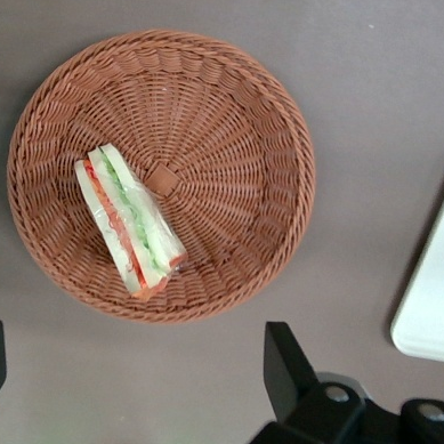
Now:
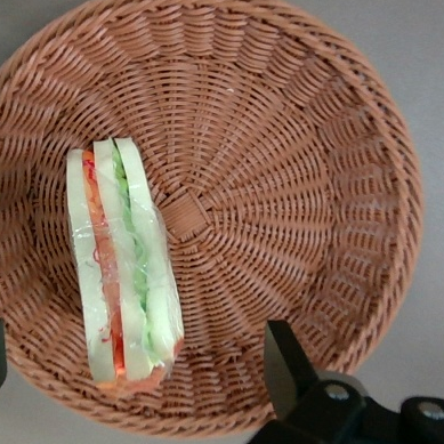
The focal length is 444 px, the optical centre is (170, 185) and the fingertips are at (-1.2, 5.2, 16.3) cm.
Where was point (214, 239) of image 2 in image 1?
[186, 188]
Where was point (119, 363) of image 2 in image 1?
[142, 281]
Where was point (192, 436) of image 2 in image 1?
[210, 314]
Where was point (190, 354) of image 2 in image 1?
[197, 266]
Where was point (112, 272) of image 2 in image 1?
[123, 231]
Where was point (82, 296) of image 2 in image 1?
[110, 250]
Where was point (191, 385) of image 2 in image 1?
[202, 284]
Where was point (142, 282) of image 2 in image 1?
[141, 232]
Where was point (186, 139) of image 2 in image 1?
[146, 131]
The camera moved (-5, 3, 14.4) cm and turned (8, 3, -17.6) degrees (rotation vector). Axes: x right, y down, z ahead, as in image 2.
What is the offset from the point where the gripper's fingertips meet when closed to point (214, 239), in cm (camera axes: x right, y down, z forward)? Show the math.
Match in image 1: (186, 188)
Lens distortion: small
With the camera's turn undone = (186, 188) rotated by (-8, -3, 17.6) degrees = (152, 251)
Shift in x = 152 - 214 = -62 px
Pixels from centre = 152 - 170 = -18 px
Depth = (focal length * move right - pixels from centre * move ahead) / shift = (444 * (-5) - (-18) * 14.4) / (-62) = (-2220 - (-259.2)) / (-62) = -1960.8 / (-62) = 31.6 cm
Right of the camera = (x - centre x) * depth / focal length = (214 - 170) * 31.6 / 444 = 3.1 cm
Down from the camera = (y - centre y) * depth / focal length = (239 - 185) * 31.6 / 444 = 3.8 cm
From the fingertips = (right, down, depth) - fingertips = (3.1, 3.8, 31.6) - (-1.2, 5.2, 16.3) = (4.3, -1.4, 15.3) cm
Would closing now pinch that exact spot? no
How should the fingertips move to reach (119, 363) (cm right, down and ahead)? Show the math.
Match in image 1: (142, 281)
Lens distortion: small
With the camera's turn undone = (142, 281) rotated by (-8, -3, 17.6) degrees = (78, 331)
Shift in x = 78 - 119 = -41 px
Pixels from centre = 78 - 170 = -92 px
Depth = (focal length * move right - pixels from centre * move ahead) / shift = (444 * (-5) - (-92) * 14.4) / (-41) = (-2220 - (-1324.8)) / (-41) = -895.2 / (-41) = 21.8 cm
Right of the camera = (x - centre x) * depth / focal length = (119 - 170) * 21.8 / 444 = -2.5 cm
Down from the camera = (y - centre y) * depth / focal length = (363 - 185) * 21.8 / 444 = 8.7 cm
From the fingertips = (right, down, depth) - fingertips = (-2.5, 8.7, 21.8) - (-1.2, 5.2, 16.3) = (-1.3, 3.5, 5.5) cm
Would closing now pinch that exact spot? no
